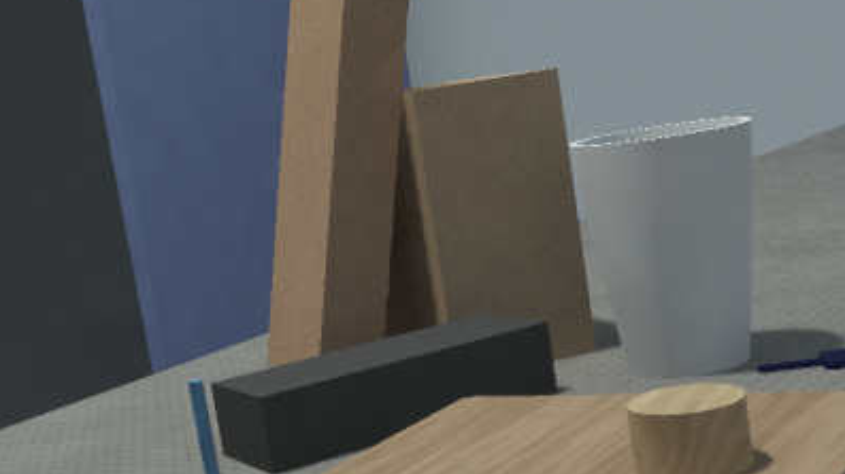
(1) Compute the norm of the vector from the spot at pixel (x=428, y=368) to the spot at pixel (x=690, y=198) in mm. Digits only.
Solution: 136
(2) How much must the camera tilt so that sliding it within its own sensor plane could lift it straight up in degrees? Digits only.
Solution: 6
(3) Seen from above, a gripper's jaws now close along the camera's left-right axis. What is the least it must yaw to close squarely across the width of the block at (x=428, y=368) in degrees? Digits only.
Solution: 61
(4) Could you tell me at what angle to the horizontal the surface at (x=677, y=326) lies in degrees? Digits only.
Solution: 82
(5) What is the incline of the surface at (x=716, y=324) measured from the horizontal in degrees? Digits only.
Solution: 82
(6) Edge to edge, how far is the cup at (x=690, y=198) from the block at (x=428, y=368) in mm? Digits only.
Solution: 34
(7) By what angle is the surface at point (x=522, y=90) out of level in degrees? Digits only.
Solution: 90
